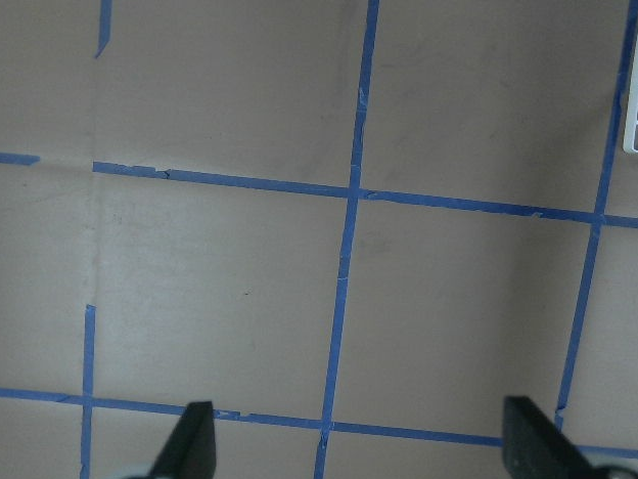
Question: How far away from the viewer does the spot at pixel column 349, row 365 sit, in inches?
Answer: 19.0 in.

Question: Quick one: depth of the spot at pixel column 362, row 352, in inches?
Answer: 18.9 in.

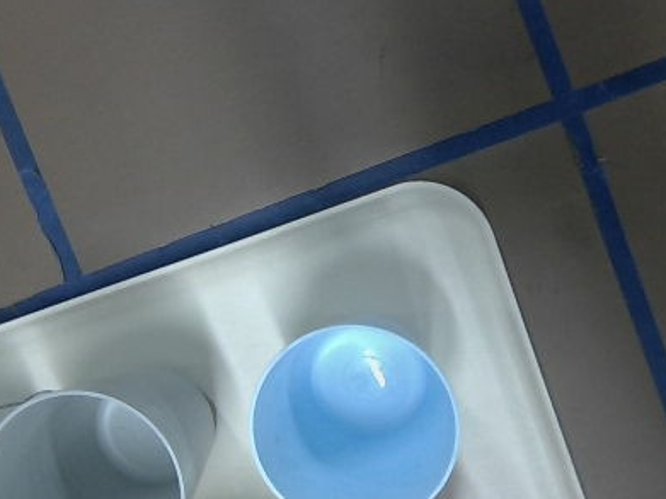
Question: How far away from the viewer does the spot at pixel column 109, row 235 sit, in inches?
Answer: 14.9 in.

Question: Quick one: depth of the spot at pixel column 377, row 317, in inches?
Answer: 14.4 in.

